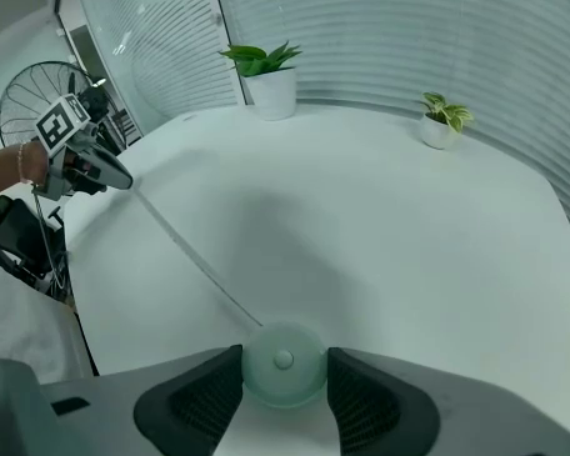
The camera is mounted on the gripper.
What distance is point (286, 160) from the camera at in metres? A rough figure will do.
0.26 m

Need depth of point (228, 415) from the camera. (Unit: metres) A rough figure will do.
0.07 m

How far into the scene is point (146, 150), counting from the camera in metres? A rough figure will do.
0.48 m

does point (250, 181) sit closer to the lens than point (151, 128) does
Answer yes or no.
yes

